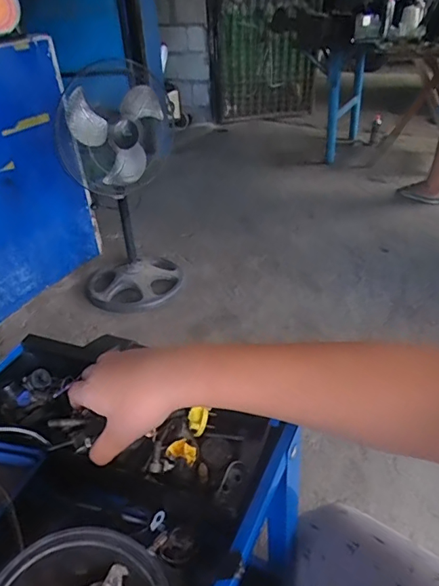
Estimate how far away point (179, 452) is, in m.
0.423
